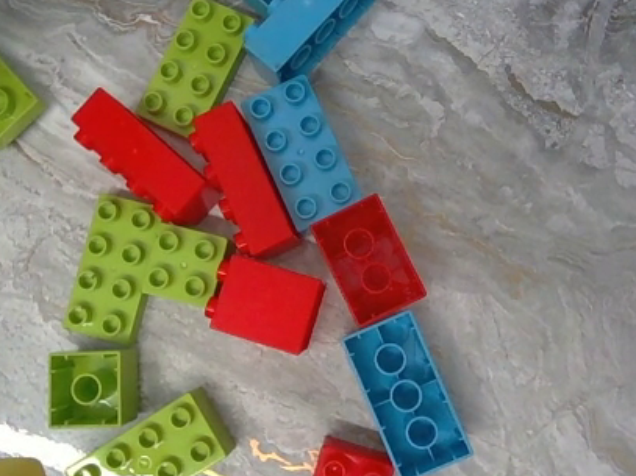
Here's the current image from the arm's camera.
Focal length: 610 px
Query: Imagine showing someone this image flipped left-to-right; which object would they see farther left, the light blue lego at (424, 436) or the lime brick at (182, 440)?
Result: The light blue lego.
Query: Within the frame, could more equal-width items be lined up side by side to the left of the lime brick at (182, 440) than to its right?
Result: No.
Query: Someone directly in front of the camera, looking back at it, wants to face the light blue lego at (424, 436). Should they turn right or left?
Result: Left.
